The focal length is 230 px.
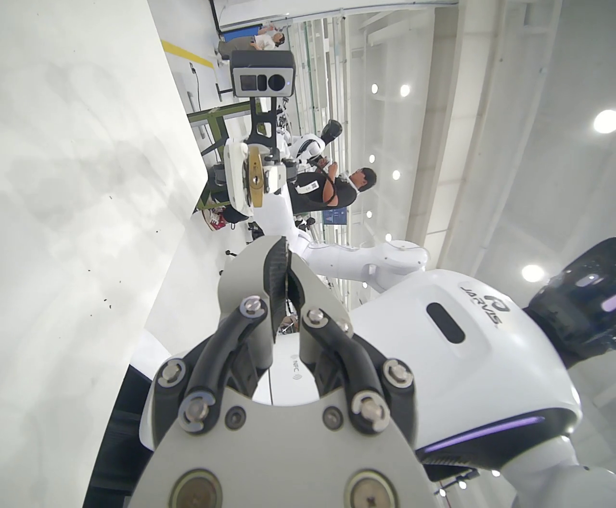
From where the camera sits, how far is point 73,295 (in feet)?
0.659

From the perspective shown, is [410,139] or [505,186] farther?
[410,139]

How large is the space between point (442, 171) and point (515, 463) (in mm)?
4126

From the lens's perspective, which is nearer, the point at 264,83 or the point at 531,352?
the point at 264,83

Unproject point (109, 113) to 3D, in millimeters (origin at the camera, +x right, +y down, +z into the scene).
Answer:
(-243, -192, 291)

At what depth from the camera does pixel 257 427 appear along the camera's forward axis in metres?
0.056

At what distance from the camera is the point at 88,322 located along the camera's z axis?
0.693 ft

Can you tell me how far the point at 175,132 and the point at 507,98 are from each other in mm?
3809

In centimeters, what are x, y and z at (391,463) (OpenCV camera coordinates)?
(2.2, 4.6, 4.8)

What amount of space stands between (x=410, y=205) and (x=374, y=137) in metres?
1.753

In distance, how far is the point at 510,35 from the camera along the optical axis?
2194 mm

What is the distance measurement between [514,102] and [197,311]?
4.056 metres

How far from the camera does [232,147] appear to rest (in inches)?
7.43

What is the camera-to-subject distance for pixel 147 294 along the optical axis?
1.014 ft

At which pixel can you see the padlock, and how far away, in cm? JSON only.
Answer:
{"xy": [255, 178], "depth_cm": 19.0}

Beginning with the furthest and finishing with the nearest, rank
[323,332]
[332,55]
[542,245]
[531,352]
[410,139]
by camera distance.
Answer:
[332,55], [410,139], [542,245], [531,352], [323,332]

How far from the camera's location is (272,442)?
53 mm

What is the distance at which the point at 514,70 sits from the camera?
2.305m
